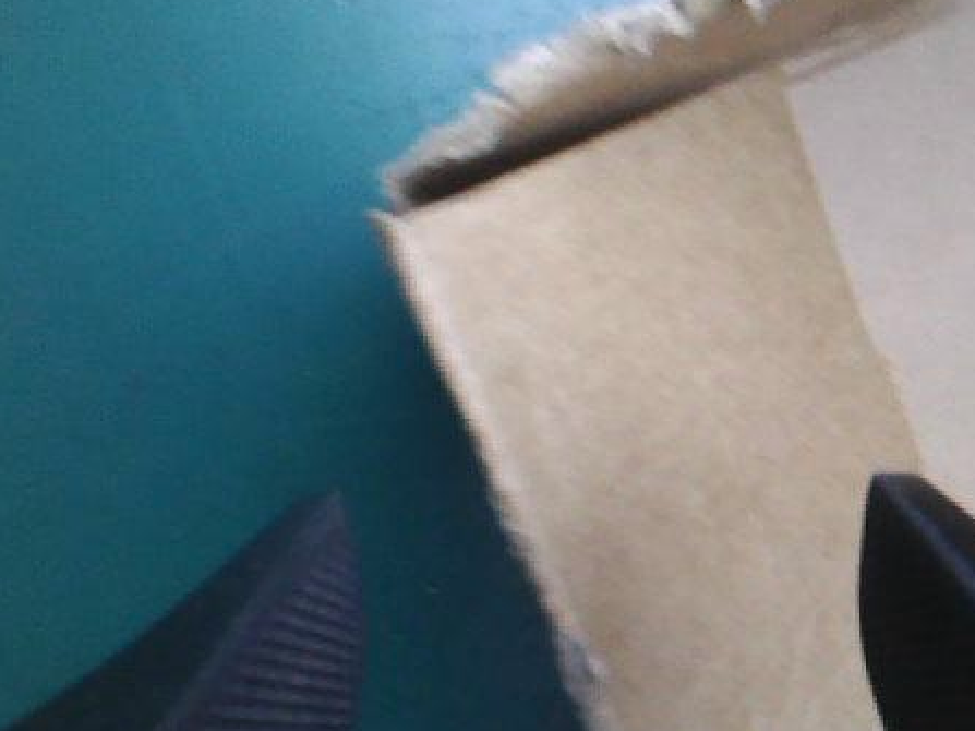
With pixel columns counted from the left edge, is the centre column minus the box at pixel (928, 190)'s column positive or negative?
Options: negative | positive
negative
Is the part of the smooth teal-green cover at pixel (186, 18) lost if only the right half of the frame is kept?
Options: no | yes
yes
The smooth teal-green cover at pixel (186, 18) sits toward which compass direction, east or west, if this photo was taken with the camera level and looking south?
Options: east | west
east
